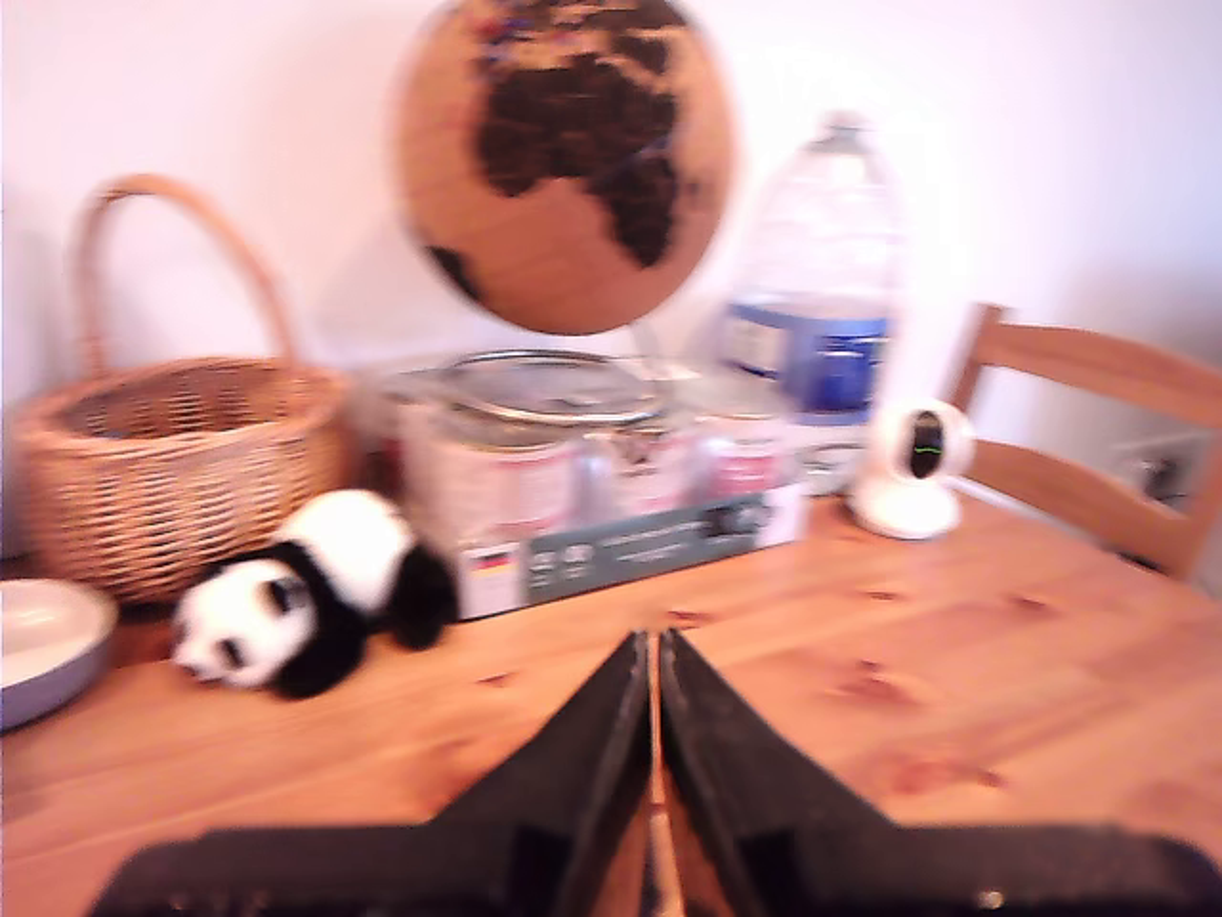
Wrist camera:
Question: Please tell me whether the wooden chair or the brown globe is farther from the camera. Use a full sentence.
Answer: Measured from the camera, the farther of the wooden chair and the brown globe is the wooden chair.

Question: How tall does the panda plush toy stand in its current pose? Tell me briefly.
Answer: The panda plush toy stands 7.4 cm high.

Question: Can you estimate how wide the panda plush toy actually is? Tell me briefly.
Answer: The panda plush toy is approximately 9.3 cm in width.

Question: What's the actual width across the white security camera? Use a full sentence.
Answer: The width across the white security camera works out to 7.5 cm.

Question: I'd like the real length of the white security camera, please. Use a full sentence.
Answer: The overall length of the white security camera works out to 12.1 cm.

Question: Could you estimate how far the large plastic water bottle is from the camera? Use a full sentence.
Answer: From the viewpoint of this photo, the large plastic water bottle is 77.4 cm away.

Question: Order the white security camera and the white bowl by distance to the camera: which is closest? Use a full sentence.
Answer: The nearer to the camera, of the white security camera and the white bowl, is the white bowl.

